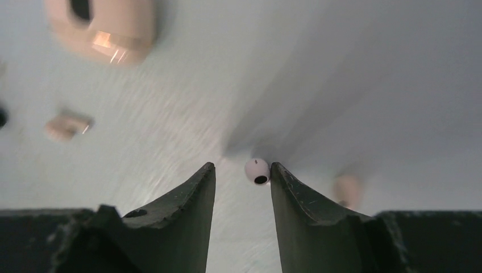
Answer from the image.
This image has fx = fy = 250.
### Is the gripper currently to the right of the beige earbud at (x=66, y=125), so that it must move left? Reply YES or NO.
YES.

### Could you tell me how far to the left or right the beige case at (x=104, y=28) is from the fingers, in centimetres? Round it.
6 cm left.

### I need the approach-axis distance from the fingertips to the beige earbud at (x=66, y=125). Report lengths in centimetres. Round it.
Roughly 3 cm.

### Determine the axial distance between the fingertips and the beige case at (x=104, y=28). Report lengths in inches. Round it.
The beige case at (x=104, y=28): 1 in.

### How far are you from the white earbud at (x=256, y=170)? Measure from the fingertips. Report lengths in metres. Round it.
Looks like 0.01 m.

